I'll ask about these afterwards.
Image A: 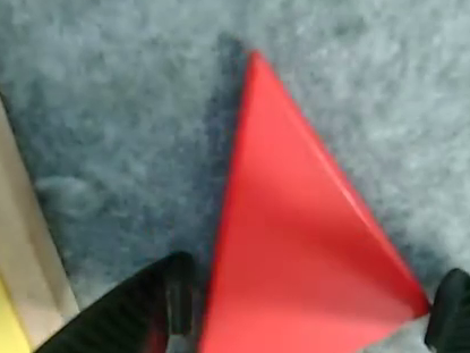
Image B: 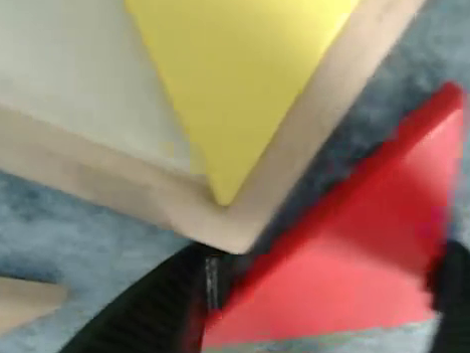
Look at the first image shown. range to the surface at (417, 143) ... 10.3 centimetres
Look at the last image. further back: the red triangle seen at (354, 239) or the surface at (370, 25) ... the red triangle seen at (354, 239)
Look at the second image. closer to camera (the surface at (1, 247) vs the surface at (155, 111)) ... the surface at (155, 111)
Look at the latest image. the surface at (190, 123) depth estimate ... 8.5 centimetres
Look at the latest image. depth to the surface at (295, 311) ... 12.7 centimetres
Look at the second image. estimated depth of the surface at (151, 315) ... 9.3 centimetres
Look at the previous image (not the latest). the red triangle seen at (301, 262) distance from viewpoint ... 10.6 centimetres
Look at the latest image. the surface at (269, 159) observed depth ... 9.0 centimetres
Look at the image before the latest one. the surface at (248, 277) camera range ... 10.8 centimetres
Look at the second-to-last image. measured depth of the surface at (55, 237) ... 11.3 centimetres
